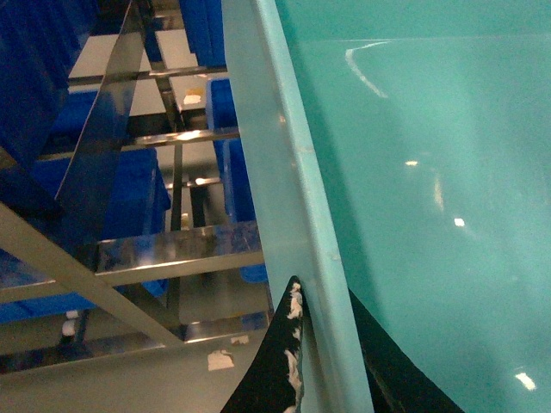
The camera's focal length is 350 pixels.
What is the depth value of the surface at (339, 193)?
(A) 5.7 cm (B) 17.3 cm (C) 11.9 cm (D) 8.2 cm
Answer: B
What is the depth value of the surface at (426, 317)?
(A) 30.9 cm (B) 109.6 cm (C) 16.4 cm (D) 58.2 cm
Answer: C
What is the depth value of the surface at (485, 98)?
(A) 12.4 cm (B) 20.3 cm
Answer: B
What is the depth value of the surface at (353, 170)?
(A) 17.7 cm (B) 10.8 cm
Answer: A
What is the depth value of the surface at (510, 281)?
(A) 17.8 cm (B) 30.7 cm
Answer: A
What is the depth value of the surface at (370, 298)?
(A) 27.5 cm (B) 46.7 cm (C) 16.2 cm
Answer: C
